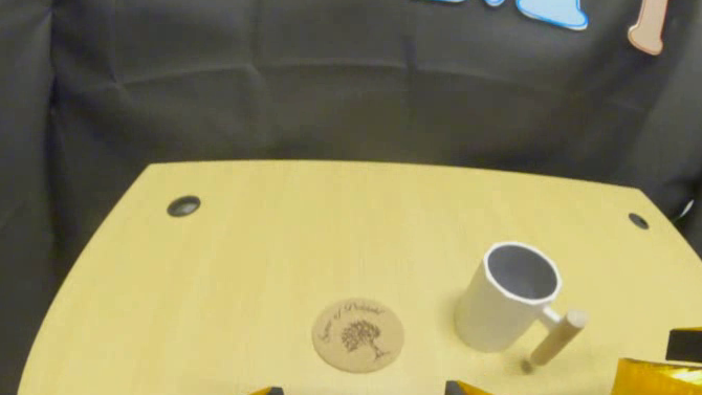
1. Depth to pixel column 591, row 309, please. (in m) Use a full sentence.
From the lens, pixel column 591, row 309 is about 0.345 m away.
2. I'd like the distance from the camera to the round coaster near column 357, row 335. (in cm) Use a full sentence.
The camera sees the round coaster near column 357, row 335 at a depth of 32.1 cm.
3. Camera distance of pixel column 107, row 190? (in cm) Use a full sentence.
In this image, the depth of pixel column 107, row 190 is roughly 76.6 cm.
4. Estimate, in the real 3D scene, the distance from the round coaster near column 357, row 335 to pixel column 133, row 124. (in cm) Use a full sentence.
The real-world distance between the round coaster near column 357, row 335 and pixel column 133, row 124 is approximately 77.5 cm.
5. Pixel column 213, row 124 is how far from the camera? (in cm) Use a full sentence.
Pixel column 213, row 124 has a depth from the camera of 72.3 cm.
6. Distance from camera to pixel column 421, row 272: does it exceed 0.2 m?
yep
